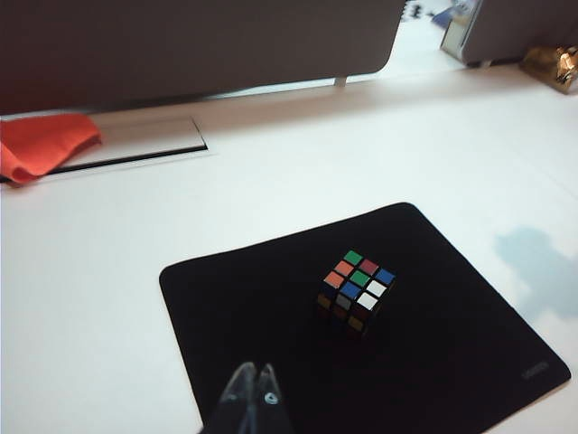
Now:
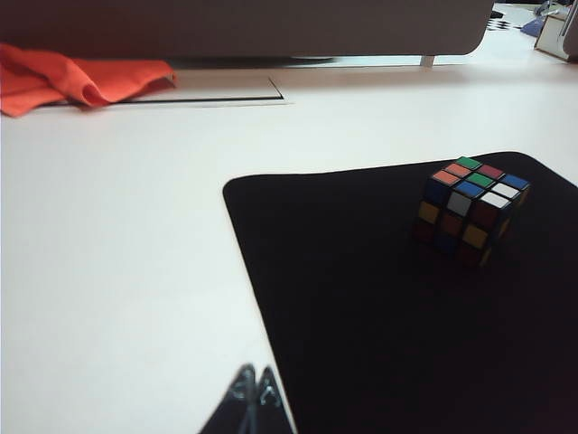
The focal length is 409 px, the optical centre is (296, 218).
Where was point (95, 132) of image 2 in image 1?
[31, 217]
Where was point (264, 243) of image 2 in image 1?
[197, 337]
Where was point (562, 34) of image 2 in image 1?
[461, 44]
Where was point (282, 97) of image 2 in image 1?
[205, 145]
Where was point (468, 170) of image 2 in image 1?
[351, 267]
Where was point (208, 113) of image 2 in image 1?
[137, 177]
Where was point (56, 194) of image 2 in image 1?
[11, 304]
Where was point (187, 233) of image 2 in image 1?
[133, 334]
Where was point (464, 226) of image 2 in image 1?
[348, 316]
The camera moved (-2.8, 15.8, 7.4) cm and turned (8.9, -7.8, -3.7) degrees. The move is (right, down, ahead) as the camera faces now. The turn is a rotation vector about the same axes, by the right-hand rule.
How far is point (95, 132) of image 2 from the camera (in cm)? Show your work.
Same point in image 1: (31, 217)
Lens distortion: small
Without the rotation = (31, 217) rotated by (-8.9, 7.8, 3.7) degrees = (101, 264)
Shift in y = 264 - 132 = 132 px
Pixels from centre = 264 - 218 = 46 px
Depth = (focal length × move down - pixels from centre × move ahead) / shift = (409 × 15.8 - 46 × 7.4) / 132 = (6462.2 - 340.4) / 132 = 6121.8 / 132 = 46.4 cm
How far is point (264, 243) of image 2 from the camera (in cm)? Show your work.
Same point in image 1: (197, 337)
Lens distortion: small
Without the rotation = (197, 337) rotated by (-8.9, 7.8, 3.7) degrees = (241, 400)
Shift in y = 400 - 243 = 157 px
Pixels from centre = 400 - 218 = 182 px
Depth = (focal length × move down - pixels from centre × move ahead) / shift = (409 × 15.8 - 182 × 7.4) / 157 = (6462.2 - 1346.8) / 157 = 5115.4 / 157 = 32.6 cm
